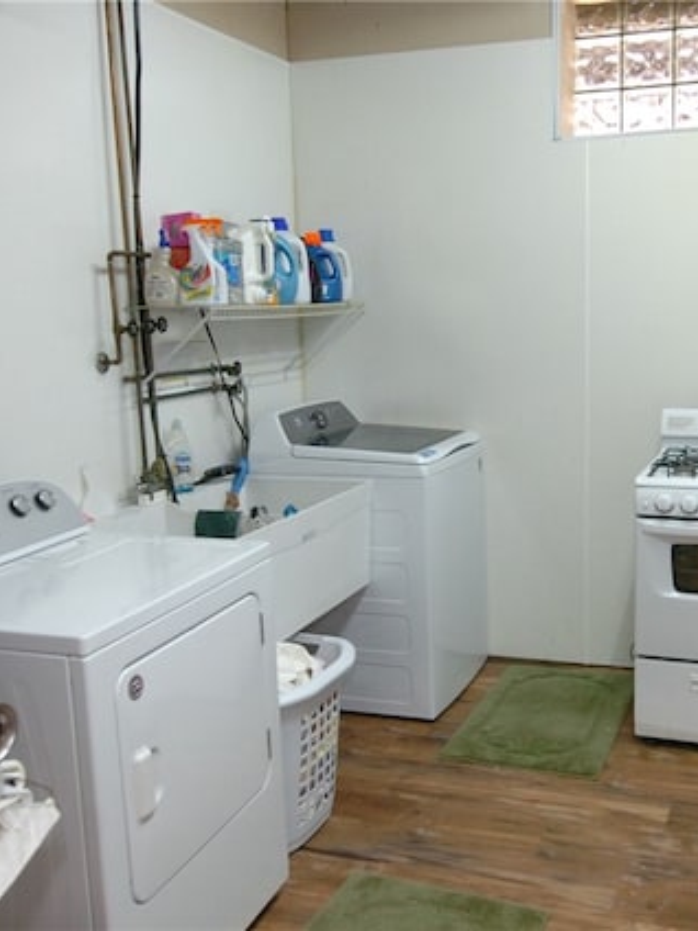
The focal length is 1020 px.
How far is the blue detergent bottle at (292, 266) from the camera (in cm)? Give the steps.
Edge pixels: (285, 218), (293, 304)
Actual size ≈ 27.9 cm
Size in pixels = sqrt((293 - 285)^2 + (304 - 218)^2) = 86 px
Distance = focal length * actual size / size in pixels = 1020 * 27.9 / 86 = 330.9 cm
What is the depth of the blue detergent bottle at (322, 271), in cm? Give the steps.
Edge pixels: (320, 230), (332, 303)
Actual size ≈ 25.9 cm
Size in pixels = sqrt((332 - 320)^2 + (303 - 230)^2) = 74 px
Distance = focal length * actual size / size in pixels = 1020 * 25.9 / 74 = 357.0 cm
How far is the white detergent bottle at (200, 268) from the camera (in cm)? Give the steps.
Edge pixels: (197, 220), (206, 306)
Actual size ≈ 23.7 cm
Size in pixels = sqrt((206 - 197)^2 + (306 - 220)^2) = 86 px
Distance = focal length * actual size / size in pixels = 1020 * 23.7 / 86 = 281.1 cm
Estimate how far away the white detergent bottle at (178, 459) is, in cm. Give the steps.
Edge pixels: (170, 421), (187, 489)
Actual size ≈ 21.0 cm
Size in pixels = sqrt((187 - 170)^2 + (489 - 421)^2) = 70 px
Distance = focal length * actual size / size in pixels = 1020 * 21.0 / 70 = 306.0 cm
